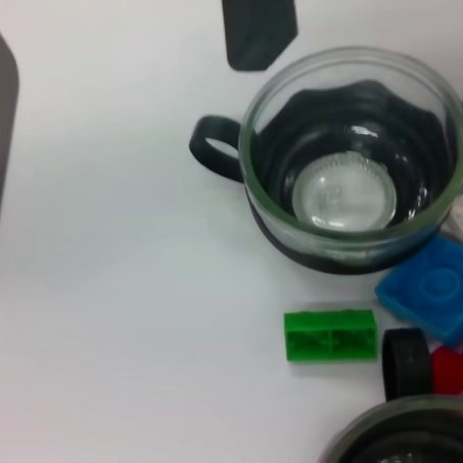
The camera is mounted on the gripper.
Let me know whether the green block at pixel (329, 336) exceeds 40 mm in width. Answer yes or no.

no

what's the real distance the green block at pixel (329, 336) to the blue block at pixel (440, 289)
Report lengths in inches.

1.7

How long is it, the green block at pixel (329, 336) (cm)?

3.2

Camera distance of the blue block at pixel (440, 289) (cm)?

22.3

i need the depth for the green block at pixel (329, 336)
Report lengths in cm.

22.3

